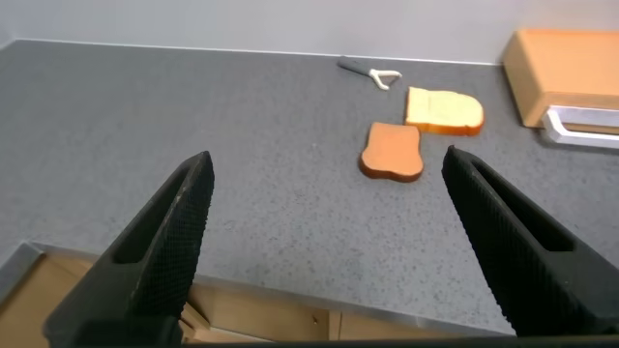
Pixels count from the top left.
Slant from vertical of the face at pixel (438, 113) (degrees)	89°
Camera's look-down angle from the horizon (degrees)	50°
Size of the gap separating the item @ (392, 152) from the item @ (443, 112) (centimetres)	1.5 centimetres
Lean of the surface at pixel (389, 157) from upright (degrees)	89°
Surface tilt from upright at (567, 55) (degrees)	90°
